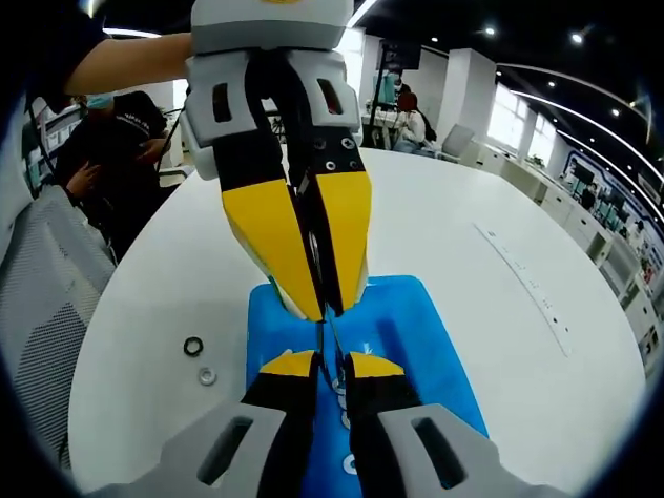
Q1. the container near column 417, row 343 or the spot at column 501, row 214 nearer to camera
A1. The container near column 417, row 343 is in front.

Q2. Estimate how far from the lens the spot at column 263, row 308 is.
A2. Estimated at 13 centimeters.

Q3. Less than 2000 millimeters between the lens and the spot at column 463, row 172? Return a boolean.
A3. true

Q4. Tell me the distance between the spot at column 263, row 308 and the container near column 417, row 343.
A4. Around 11 centimeters, point to point.

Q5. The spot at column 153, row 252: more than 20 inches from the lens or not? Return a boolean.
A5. false

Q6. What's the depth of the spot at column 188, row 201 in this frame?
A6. Close to 33 centimeters.

